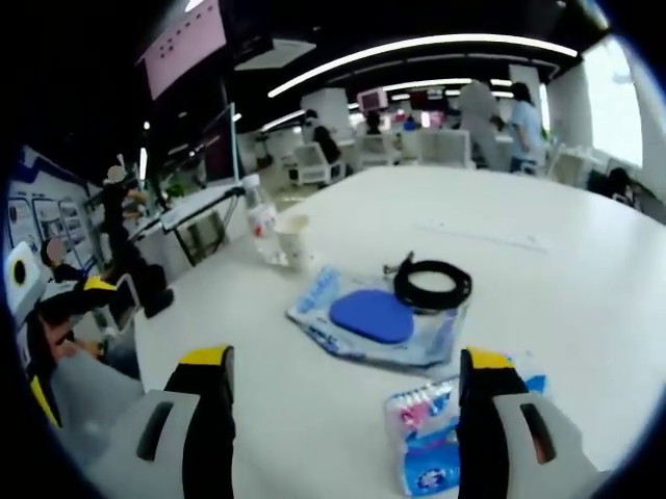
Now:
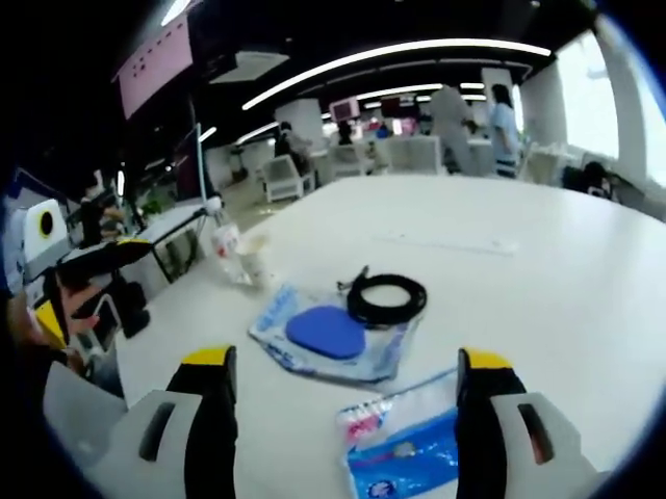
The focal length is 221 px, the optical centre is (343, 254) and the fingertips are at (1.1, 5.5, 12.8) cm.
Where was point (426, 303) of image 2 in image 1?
[471, 291]
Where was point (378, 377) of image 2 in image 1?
[431, 362]
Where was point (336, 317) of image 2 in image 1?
[383, 301]
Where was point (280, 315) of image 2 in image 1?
[321, 298]
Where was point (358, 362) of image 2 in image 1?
[408, 346]
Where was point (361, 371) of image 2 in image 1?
[413, 356]
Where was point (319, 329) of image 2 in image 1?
[366, 312]
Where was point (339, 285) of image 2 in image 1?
[385, 269]
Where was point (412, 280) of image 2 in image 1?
[457, 268]
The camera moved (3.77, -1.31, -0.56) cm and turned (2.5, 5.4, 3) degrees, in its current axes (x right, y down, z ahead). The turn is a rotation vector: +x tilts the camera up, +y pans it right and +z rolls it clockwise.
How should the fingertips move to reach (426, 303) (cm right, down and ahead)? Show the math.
Match in image 1: (471, 291)
Lens distortion: too large to triangulate
Estimated depth ≈ 26.9 cm
Right of the camera ≈ 10.8 cm
Down from the camera ≈ 6.4 cm
Offset = (right, down, depth) - fingertips = (10.8, 6.4, 26.9) - (1.1, 5.5, 12.8) = (9.7, 0.9, 14.1) cm
Would the fingertips close on that exact spot? no
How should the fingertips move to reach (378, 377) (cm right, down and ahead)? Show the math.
Match in image 1: (431, 362)
Lens distortion: too large to triangulate
Estimated depth ≈ 18.4 cm
Right of the camera ≈ 3.3 cm
Down from the camera ≈ 11.7 cm
Offset = (right, down, depth) - fingertips = (3.3, 11.7, 18.4) - (1.1, 5.5, 12.8) = (2.2, 6.2, 5.6) cm
Would the fingertips close on that exact spot? no
